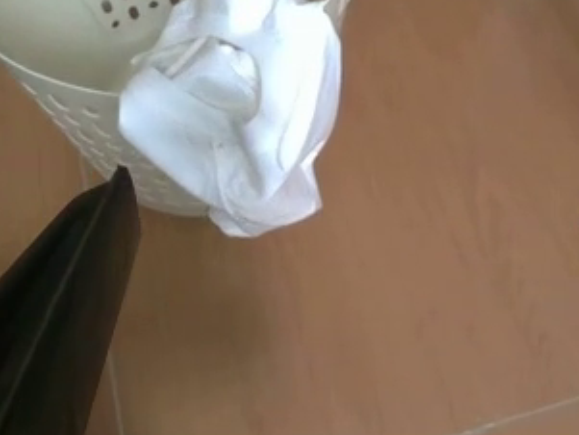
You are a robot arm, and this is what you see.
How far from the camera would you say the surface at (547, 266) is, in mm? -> 801mm.
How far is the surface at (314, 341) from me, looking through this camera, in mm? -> 763mm.
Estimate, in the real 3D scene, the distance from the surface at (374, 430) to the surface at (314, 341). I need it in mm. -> 126mm.
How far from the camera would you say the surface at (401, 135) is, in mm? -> 904mm.
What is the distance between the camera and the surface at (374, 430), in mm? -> 710mm.
